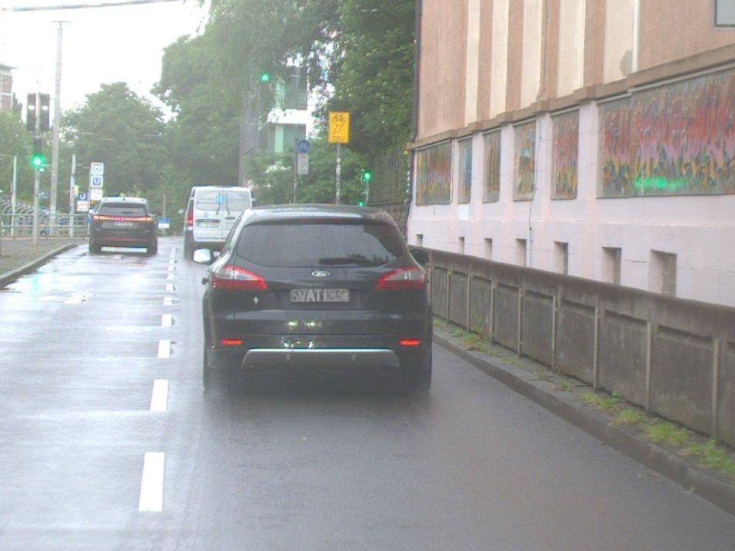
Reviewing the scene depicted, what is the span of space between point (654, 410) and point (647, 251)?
11.9 metres

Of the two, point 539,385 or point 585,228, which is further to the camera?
point 585,228

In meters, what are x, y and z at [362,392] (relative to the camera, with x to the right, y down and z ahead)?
(-0.04, 0.93, 21.21)

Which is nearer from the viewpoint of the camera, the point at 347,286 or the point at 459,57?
the point at 347,286

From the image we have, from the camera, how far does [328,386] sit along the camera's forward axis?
22.1 m

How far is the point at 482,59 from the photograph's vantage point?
165 feet

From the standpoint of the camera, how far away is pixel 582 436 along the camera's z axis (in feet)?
58.5

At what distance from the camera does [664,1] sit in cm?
2981

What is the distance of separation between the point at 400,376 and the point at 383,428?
1.58m

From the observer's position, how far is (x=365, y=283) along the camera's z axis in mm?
19741

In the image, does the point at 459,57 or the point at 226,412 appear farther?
the point at 459,57

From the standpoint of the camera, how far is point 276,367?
1978 cm

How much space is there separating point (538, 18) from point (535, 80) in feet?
3.16

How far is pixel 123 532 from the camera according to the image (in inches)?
478

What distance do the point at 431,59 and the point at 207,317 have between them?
4662 centimetres

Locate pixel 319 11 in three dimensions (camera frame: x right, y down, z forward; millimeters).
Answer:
(-1344, -7357, 74388)

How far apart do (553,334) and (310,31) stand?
163 feet

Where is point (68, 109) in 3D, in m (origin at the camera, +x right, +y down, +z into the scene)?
(-8.59, -4.75, 76.14)

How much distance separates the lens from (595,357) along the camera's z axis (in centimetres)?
1993

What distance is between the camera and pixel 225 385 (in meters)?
19.7

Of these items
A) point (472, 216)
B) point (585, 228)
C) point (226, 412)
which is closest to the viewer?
point (226, 412)

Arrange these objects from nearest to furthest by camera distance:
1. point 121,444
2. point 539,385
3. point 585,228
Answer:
point 121,444 → point 539,385 → point 585,228

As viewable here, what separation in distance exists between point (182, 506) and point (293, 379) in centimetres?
665
